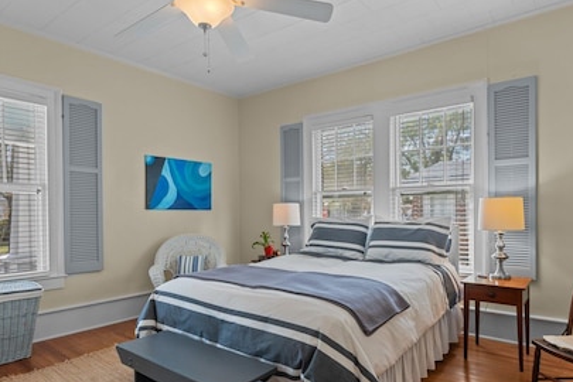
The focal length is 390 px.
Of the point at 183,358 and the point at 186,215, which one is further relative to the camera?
the point at 186,215

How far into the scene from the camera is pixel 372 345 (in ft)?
6.36

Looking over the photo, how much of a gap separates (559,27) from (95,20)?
3.87 m

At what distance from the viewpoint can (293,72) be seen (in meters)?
4.68

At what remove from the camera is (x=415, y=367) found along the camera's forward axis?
2.48m

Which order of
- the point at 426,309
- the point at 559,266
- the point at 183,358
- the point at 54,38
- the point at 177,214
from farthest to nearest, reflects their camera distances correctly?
the point at 177,214 > the point at 54,38 > the point at 559,266 > the point at 426,309 > the point at 183,358

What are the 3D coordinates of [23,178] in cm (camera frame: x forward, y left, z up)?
(363, 240, 9)

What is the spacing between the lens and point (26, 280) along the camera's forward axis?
3459 mm

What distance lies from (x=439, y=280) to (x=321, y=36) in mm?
2436

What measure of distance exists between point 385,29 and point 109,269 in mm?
3624

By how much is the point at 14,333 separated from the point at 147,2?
2834mm

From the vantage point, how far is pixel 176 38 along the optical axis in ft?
12.6

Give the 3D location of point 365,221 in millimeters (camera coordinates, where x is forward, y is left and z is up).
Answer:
(4144, -857, -340)

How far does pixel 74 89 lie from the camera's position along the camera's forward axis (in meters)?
3.94

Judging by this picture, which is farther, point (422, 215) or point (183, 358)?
point (422, 215)

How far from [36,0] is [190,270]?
2782 mm

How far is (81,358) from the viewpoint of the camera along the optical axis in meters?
3.10

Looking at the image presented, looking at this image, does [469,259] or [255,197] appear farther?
[255,197]

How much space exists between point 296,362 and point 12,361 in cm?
265

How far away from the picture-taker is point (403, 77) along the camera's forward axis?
4095 mm

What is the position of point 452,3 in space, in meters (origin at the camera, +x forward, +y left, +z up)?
(3.20, -1.32, 1.48)

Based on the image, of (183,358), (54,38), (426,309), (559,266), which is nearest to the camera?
(183,358)

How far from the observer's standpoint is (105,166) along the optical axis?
13.6 ft
